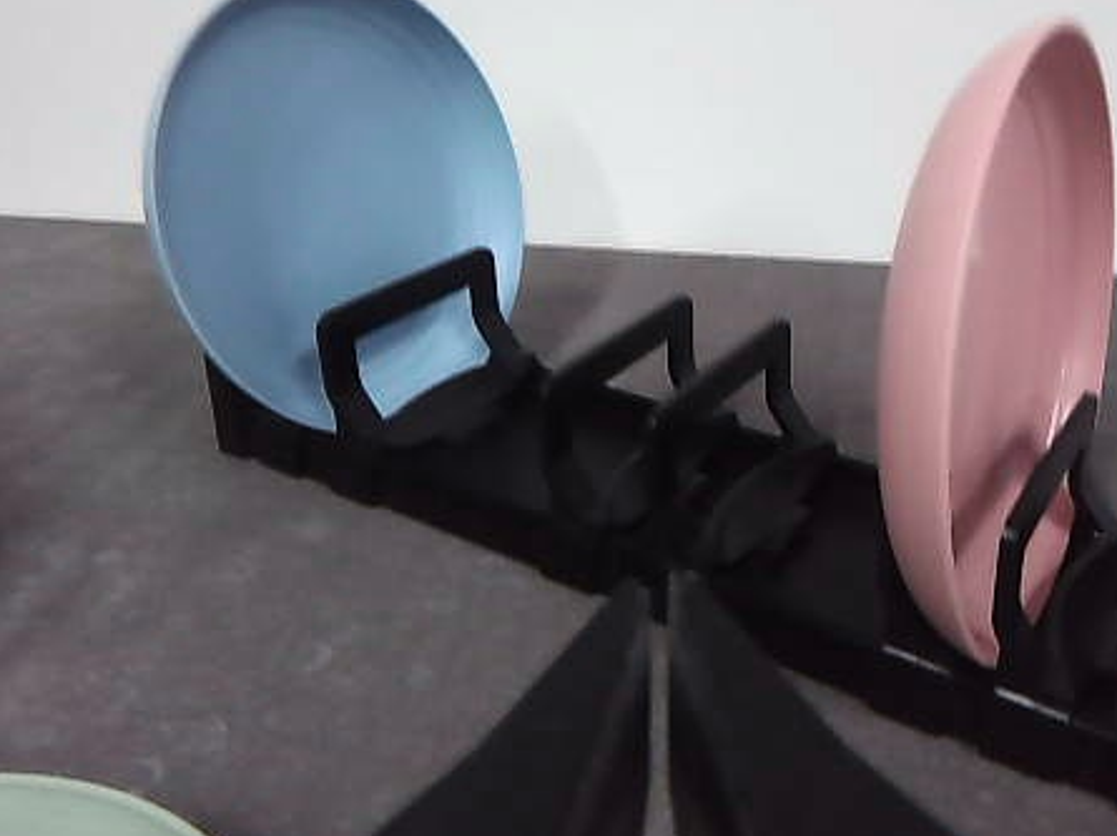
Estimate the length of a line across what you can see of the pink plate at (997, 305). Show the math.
Physical size ~ 17.1 cm
Edge pixels: (955, 645), (1032, 29)
Size in pixels = sqrt((1032 - 955)**2 + (645 - 29)**2) = 621 px
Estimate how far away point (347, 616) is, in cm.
40.4
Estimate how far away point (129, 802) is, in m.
0.292
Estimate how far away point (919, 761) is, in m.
0.345
